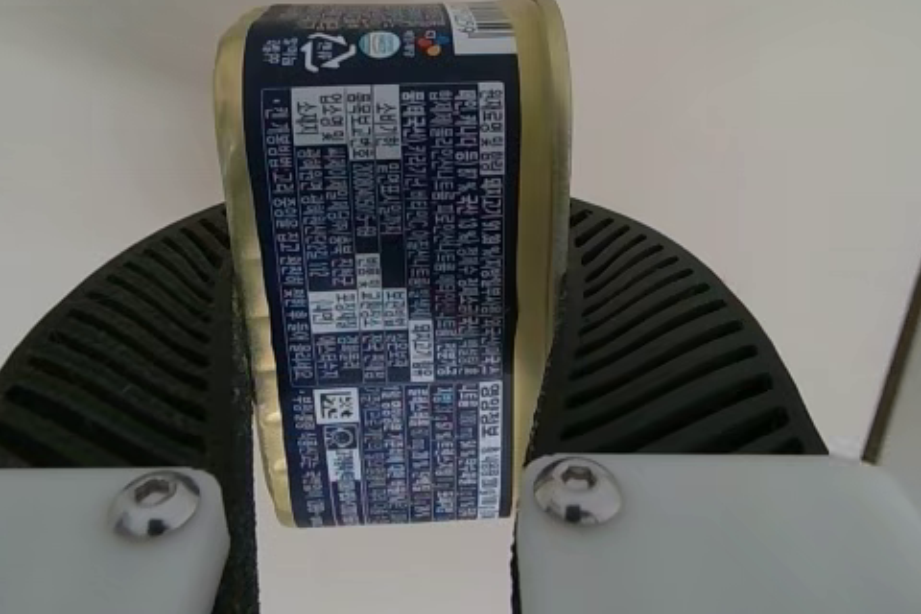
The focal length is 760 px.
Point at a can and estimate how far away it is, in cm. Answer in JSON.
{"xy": [394, 139], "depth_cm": 9.8}
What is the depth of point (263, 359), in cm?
10.7
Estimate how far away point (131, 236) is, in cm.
18.6
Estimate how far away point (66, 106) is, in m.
0.175
